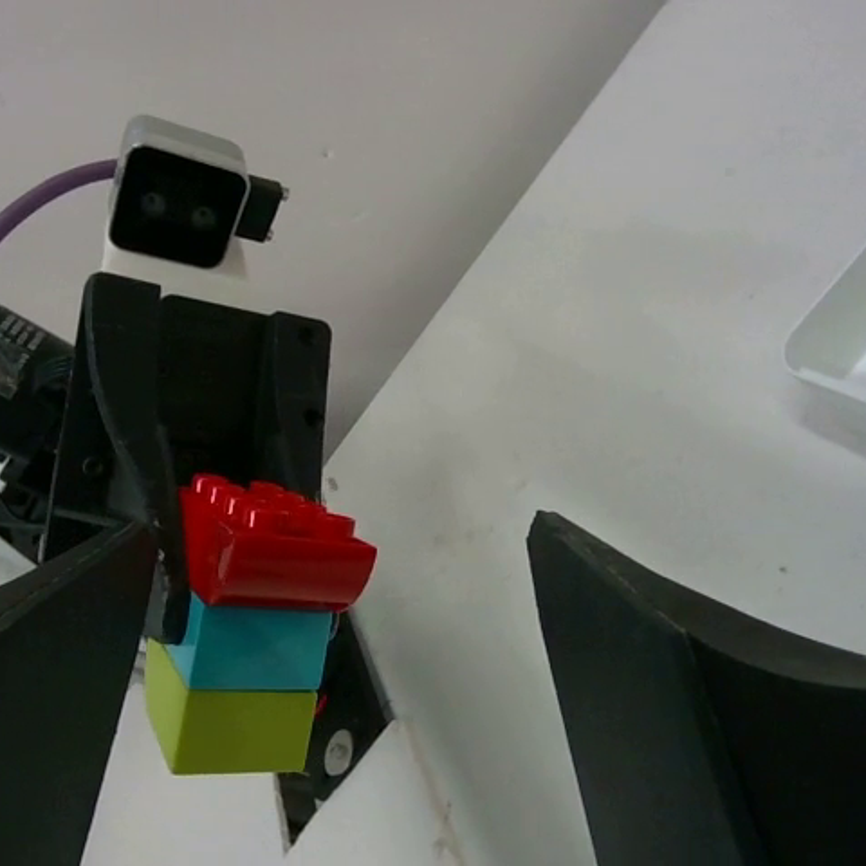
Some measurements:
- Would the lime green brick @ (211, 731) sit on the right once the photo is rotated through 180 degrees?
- yes
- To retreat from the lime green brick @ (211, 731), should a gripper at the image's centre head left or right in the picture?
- right
